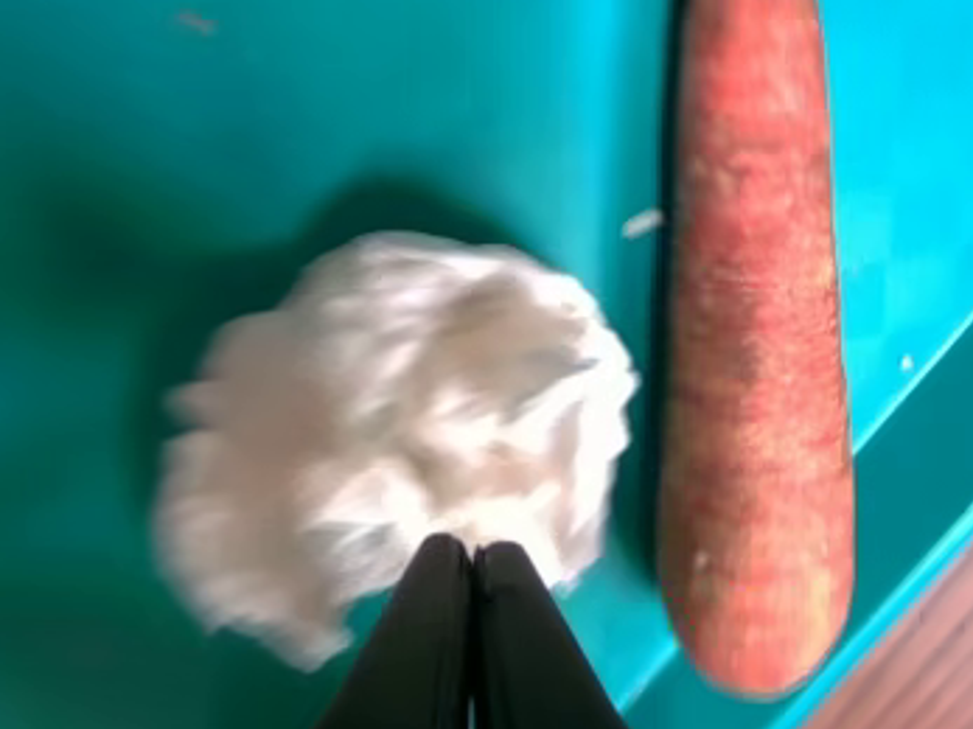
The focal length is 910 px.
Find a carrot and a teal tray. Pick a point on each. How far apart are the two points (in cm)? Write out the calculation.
Carrot: pixel (755, 494), depth ≈ 12.0 cm
Teal tray: pixel (293, 35), depth ≈ 11.1 cm
Difference in the image plane ≈ 8.3 cm
Depth difference = 12.0 − 11.1 = 0.9 cm
Total distance = √(difference in the image plane² + depth difference²) = √(8.3² + 0.9²) = 8.3 cm
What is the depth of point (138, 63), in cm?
10.9
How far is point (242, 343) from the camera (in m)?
0.120
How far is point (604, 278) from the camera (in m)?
0.131
